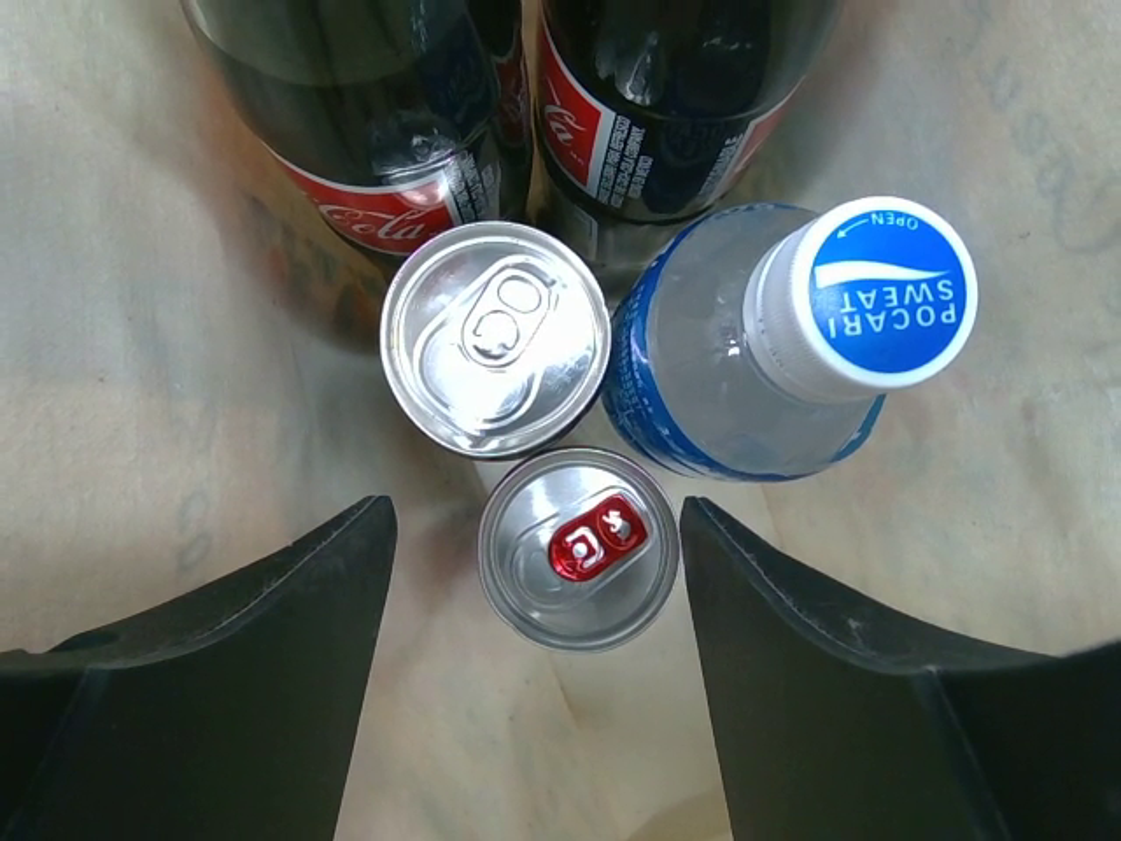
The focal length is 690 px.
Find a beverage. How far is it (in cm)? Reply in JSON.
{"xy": [382, 104], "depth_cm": 11.7}
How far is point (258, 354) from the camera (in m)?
0.15
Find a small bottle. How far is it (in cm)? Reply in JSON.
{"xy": [768, 332], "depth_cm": 11.2}
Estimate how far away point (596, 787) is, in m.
0.29
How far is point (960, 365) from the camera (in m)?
0.17
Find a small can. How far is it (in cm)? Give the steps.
Position in the image: (578, 530)
Edge pixels: (579, 449), (579, 650)
Span in pixels = 650 - 449 = 201 px
Physical span ≈ 5.0 cm
Depth = focal length · physical span / span in pixels = 690 · 5.0 / 201 = 17.2 cm
